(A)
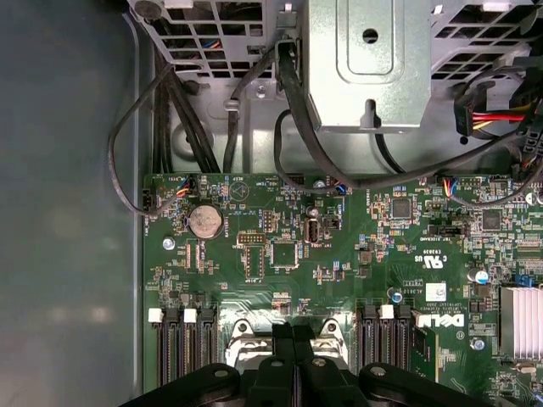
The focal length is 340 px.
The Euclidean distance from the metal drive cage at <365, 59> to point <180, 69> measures 5 in.
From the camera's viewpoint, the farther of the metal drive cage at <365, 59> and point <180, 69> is point <180, 69>.
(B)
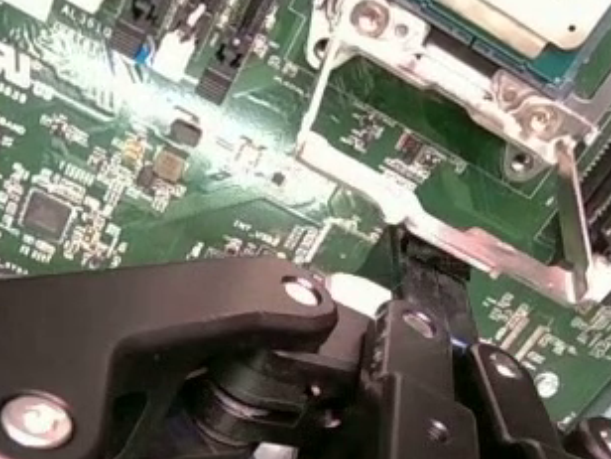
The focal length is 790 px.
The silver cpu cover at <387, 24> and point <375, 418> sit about 4 in from each other.
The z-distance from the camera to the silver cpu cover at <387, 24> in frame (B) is 7 in.
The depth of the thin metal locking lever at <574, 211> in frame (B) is 8 in.
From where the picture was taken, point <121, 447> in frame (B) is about 4 in away.
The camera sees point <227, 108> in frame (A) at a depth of 9 in.
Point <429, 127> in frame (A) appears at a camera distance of 9 in.
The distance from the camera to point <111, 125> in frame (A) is 7 in.
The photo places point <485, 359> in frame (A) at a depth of 8 in.
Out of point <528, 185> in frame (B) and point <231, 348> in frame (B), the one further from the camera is point <528, 185> in frame (B).
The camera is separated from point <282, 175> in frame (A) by 8 in.
